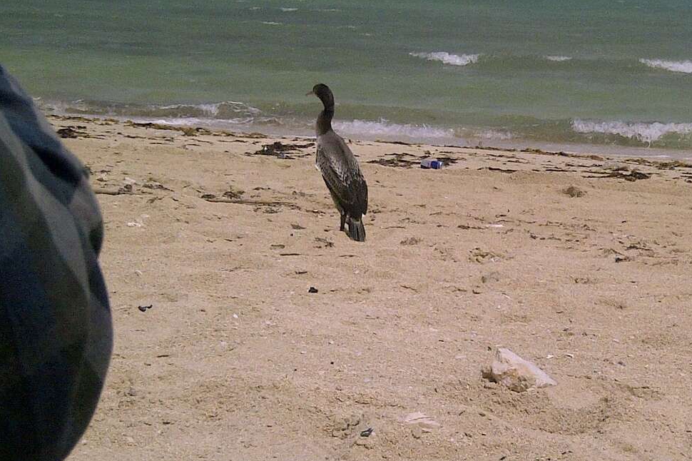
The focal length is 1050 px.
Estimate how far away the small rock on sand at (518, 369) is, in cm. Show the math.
Endpoints: (491, 352), (552, 385)
Real size ≈ 23.5 cm
Size in pixels = sqrt((552 - 491)^2 + (385 - 352)^2) = 69 px
Distance from the camera = focal length * real size / size in pixels = 1050 * 23.5 / 69 = 357.6 cm
